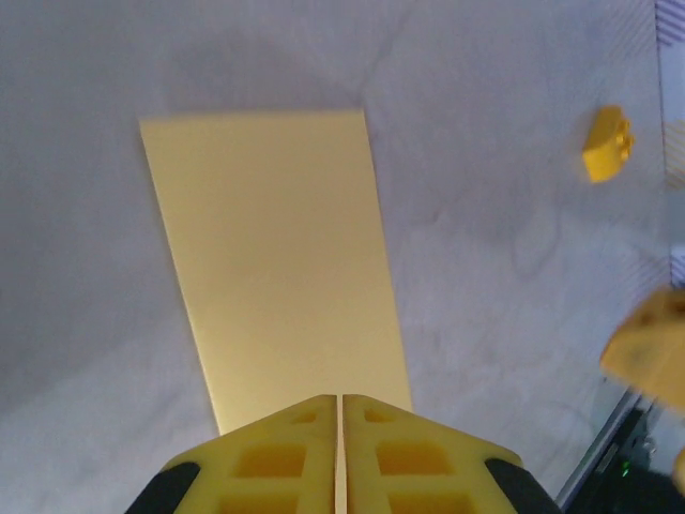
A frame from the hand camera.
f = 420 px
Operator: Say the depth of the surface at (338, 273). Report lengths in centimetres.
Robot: 17.4 centimetres
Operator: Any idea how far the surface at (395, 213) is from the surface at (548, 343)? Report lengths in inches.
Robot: 7.3 inches
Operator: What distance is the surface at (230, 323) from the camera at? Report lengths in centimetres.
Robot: 14.3 centimetres
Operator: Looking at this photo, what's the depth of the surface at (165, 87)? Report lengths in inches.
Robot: 5.0 inches
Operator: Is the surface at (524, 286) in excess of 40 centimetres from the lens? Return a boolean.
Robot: False
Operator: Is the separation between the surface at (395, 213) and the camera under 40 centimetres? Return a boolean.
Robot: True
